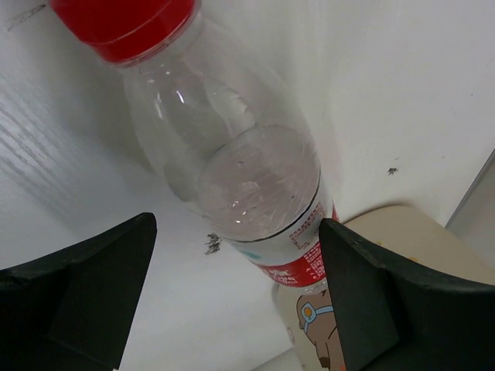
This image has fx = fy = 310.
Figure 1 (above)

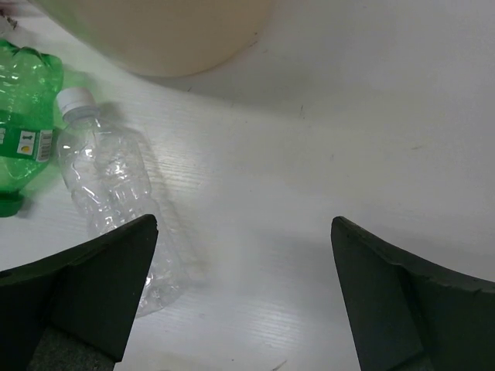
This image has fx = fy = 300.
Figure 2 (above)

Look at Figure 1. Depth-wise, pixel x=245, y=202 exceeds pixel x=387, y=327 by 4 centimeters.
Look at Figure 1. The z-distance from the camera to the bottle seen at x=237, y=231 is 13 centimeters.
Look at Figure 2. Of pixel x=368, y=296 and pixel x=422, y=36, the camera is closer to pixel x=368, y=296.
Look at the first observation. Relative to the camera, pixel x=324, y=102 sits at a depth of 17 centimeters.
